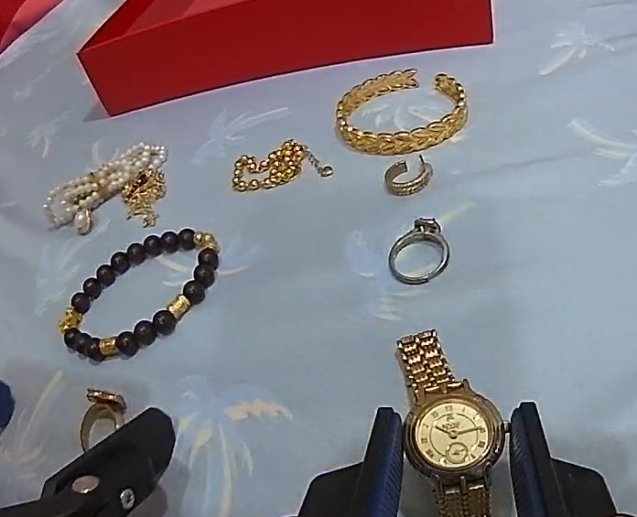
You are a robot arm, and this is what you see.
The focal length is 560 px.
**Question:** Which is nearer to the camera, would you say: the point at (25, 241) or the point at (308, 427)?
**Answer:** The point at (308, 427) is closer.

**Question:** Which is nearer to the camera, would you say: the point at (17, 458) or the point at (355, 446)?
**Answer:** The point at (355, 446) is closer.

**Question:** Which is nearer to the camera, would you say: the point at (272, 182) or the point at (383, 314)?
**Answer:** The point at (383, 314) is closer.

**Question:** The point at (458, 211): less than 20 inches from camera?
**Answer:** Yep

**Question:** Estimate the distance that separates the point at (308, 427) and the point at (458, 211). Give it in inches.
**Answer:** About 3.6 inches, straight-line.

